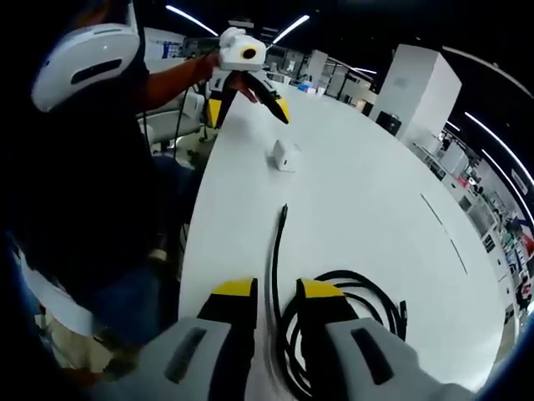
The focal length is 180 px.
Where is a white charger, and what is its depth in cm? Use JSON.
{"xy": [286, 152], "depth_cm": 25.5}
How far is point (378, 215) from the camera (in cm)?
26.8
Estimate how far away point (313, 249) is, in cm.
18.7
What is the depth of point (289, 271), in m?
0.160
